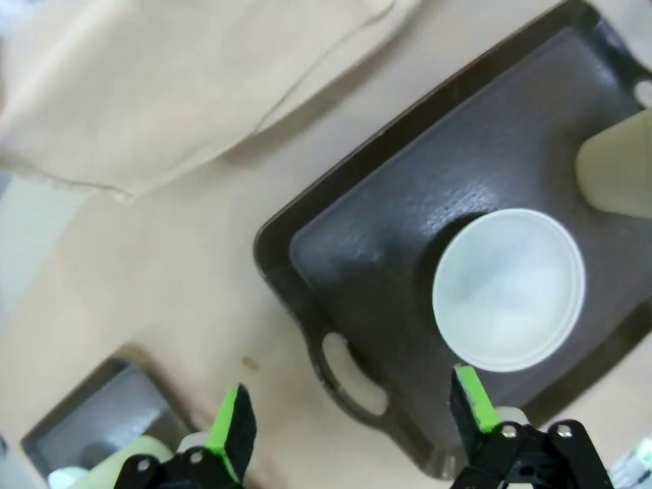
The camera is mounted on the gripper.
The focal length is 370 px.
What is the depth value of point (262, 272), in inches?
Roughly 11.8 inches
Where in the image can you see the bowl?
(510, 287)
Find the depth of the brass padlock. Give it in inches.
I can't spot any brass padlock.
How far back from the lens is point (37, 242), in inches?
Roughly 12.4 inches
